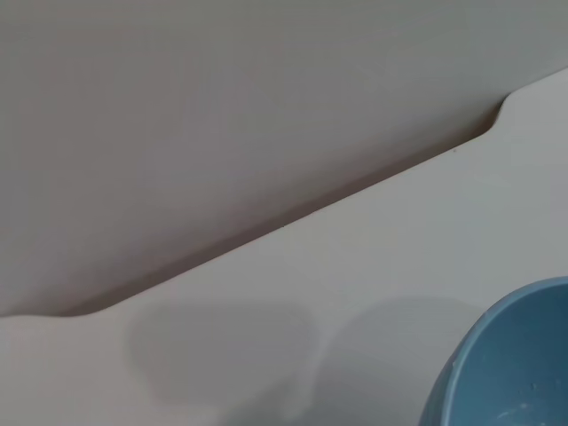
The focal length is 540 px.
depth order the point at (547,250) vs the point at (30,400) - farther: point at (547,250)
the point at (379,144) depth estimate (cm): 38.6
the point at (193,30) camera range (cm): 23.5
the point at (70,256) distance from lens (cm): 30.5
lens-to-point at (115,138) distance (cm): 25.8
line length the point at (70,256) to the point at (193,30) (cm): 14.7
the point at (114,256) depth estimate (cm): 32.4
